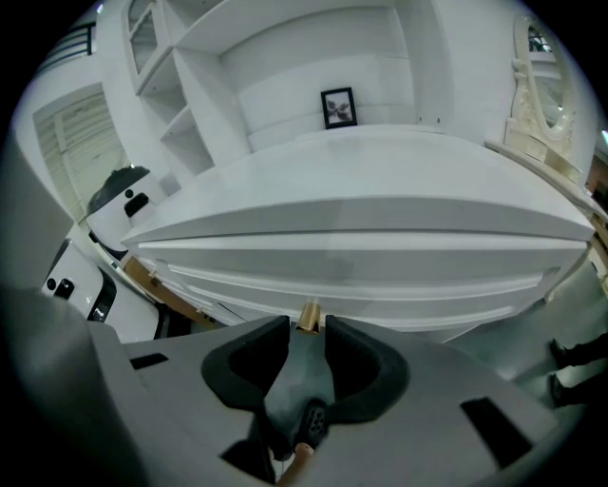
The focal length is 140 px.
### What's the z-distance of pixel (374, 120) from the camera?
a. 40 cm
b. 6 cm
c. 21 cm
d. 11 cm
a

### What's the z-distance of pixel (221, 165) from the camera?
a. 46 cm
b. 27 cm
a

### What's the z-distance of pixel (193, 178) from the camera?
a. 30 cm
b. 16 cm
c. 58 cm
c

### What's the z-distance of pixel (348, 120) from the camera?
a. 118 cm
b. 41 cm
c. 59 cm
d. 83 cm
b

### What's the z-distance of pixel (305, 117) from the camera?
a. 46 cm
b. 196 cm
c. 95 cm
a

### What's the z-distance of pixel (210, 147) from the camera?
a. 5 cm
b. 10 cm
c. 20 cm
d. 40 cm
d

